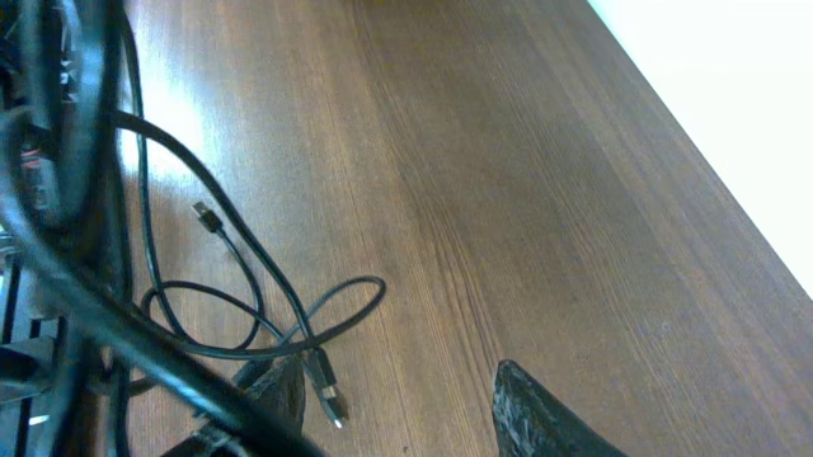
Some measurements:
finger-to-small plug at x=207, y=217 gap: 15.6 in
